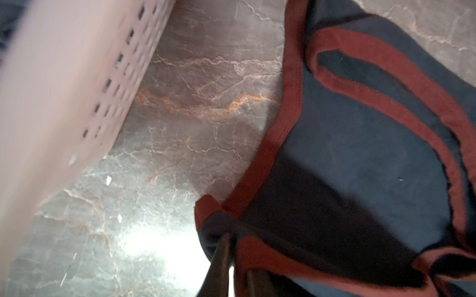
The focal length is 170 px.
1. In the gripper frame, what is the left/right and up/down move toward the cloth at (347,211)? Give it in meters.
right 0.10, down 0.03
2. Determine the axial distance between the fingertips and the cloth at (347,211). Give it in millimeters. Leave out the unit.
47
